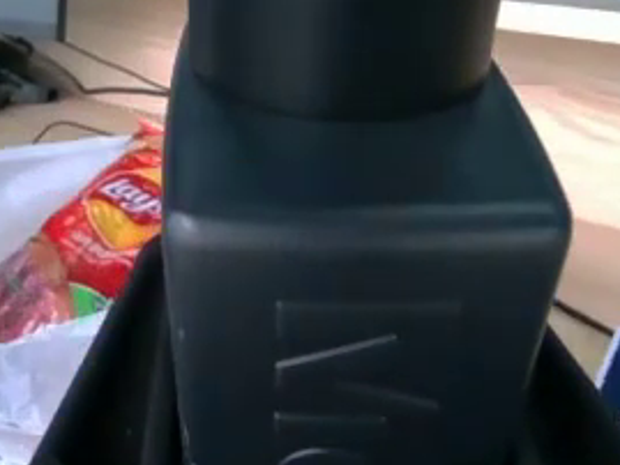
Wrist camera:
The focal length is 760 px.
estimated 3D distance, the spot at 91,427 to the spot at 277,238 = 3.8 cm
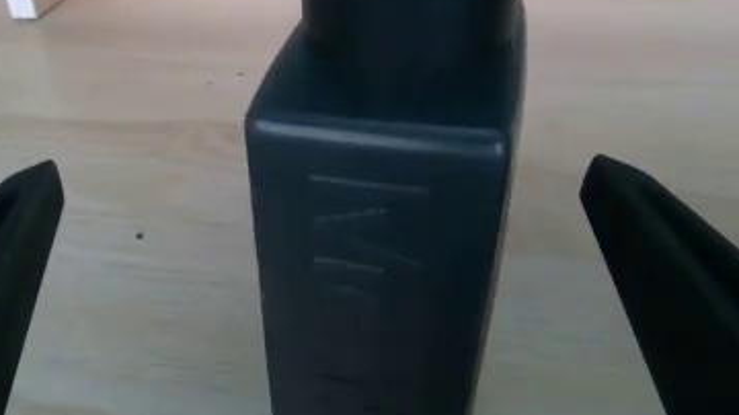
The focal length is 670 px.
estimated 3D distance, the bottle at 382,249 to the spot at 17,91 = 29.1 cm
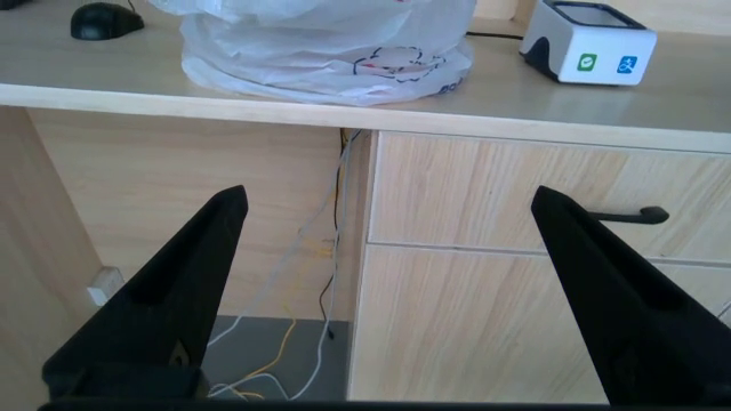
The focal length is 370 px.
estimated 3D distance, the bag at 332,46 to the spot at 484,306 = 36.0 cm
